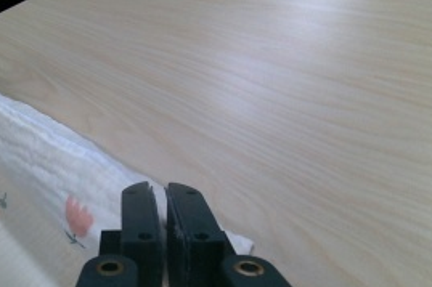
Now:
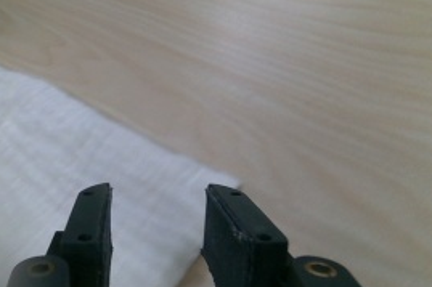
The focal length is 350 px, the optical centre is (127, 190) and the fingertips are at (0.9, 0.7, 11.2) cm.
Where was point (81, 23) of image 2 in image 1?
[116, 98]
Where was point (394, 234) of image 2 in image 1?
out of view
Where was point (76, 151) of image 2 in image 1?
[112, 202]
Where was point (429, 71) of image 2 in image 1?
[395, 166]
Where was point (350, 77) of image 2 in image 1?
[335, 165]
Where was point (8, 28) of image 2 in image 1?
[54, 96]
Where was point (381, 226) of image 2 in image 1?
out of view
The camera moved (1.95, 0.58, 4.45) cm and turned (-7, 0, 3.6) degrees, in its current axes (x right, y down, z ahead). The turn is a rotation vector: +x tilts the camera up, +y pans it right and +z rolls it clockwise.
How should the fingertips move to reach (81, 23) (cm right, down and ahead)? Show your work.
Same point in image 1: (116, 98)
Lens distortion: small, but there's too little parallax to triangulate reliably
Estimated depth: about 27.0 cm
Right of the camera = (x - centre x) * depth / focal length = (81 - 127) * 27.0 / 350 = -3.5 cm
Down from the camera = (y - centre y) * depth / focal length = (23 - 190) * 27.0 / 350 = -12.9 cm
Offset = (right, down, depth) - fingertips = (-3.5, -12.9, 27.0) - (0.9, 0.7, 11.2) = (-4.4, -13.6, 15.8) cm
Is that point where the fingertips would close? no
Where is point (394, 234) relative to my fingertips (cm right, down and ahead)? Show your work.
Same point in image 1: out of view, so can't triangulate
Estimated depth: about 13.3 cm
Right of the camera = (x - centre x) * depth / focal length = (394 - 127) * 13.3 / 350 = 10.1 cm
Down from the camera = (y - centre y) * depth / focal length = (234 - 190) * 13.3 / 350 = 1.7 cm
Offset = (right, down, depth) - fingertips = (10.1, 1.7, 13.3) - (0.9, 0.7, 11.2) = (9.2, 1.0, 2.1) cm
Is that point where the fingertips would close? no
